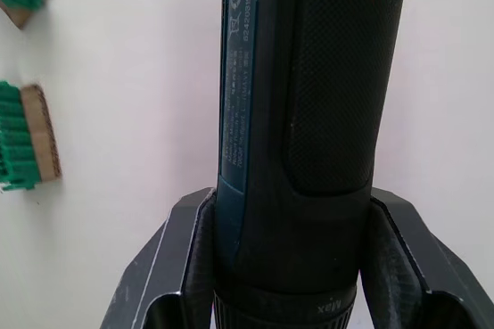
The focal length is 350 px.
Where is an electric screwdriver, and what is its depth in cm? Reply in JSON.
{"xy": [310, 23], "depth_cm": 5.8}
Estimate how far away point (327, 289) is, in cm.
7.8
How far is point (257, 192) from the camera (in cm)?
6.9
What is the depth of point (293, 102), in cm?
6.2
